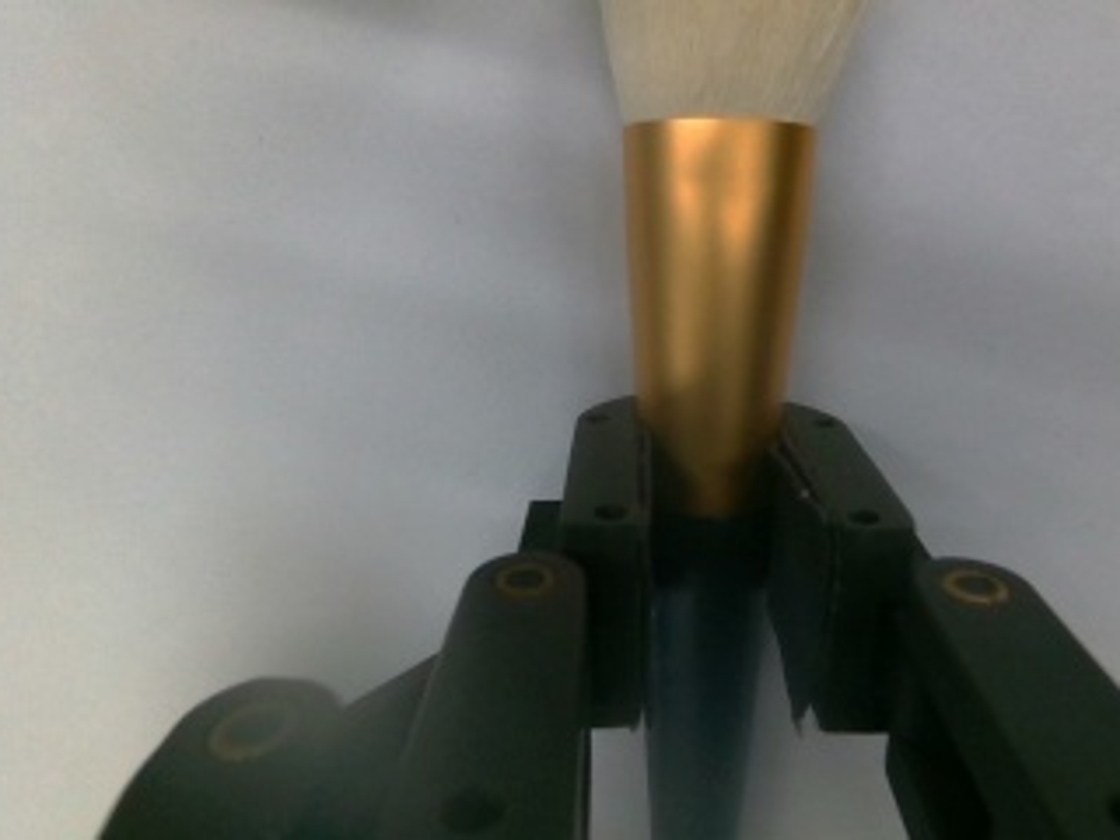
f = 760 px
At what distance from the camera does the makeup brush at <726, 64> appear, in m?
~0.069 m
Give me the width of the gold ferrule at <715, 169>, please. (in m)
~0.016 m
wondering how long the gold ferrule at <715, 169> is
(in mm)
~39 mm
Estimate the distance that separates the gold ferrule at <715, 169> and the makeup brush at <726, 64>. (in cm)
~1.0 cm
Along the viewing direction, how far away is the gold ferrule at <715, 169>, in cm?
~7.0 cm
